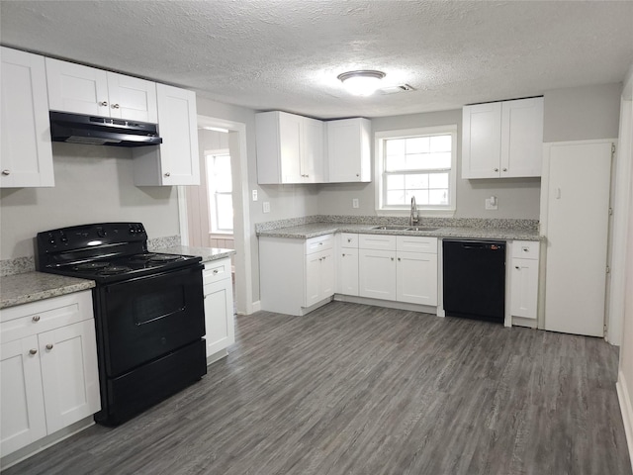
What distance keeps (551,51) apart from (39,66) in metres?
3.16

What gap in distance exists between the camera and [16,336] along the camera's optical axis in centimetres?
218

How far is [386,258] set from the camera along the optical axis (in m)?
4.84

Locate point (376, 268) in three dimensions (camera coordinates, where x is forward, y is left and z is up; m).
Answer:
(4.91, -0.68, -0.35)

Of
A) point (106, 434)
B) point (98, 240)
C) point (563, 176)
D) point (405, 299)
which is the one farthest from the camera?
point (405, 299)

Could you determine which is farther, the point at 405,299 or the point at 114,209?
the point at 405,299

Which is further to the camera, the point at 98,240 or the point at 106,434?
the point at 98,240

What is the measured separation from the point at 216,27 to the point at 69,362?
1995mm

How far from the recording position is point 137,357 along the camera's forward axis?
8.84 feet

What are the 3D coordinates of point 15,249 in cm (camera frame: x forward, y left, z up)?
(273, 189, -8)

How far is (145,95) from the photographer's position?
3.19m

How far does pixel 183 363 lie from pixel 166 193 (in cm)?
149

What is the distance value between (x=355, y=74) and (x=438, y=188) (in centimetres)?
240

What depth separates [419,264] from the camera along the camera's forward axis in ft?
15.2

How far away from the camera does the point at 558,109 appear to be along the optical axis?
155 inches

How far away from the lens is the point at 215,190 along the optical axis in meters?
6.70

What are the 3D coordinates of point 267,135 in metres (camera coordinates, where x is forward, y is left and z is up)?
(4.71, 0.53, 1.11)

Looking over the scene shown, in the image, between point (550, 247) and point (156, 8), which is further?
point (550, 247)

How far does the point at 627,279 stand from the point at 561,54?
1520 mm

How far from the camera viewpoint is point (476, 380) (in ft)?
10.3

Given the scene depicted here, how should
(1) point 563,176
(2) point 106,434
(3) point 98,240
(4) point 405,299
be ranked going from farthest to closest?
(4) point 405,299
(1) point 563,176
(3) point 98,240
(2) point 106,434

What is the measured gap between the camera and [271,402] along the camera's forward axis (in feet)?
9.48

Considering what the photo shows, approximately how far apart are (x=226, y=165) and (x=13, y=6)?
4.58 metres
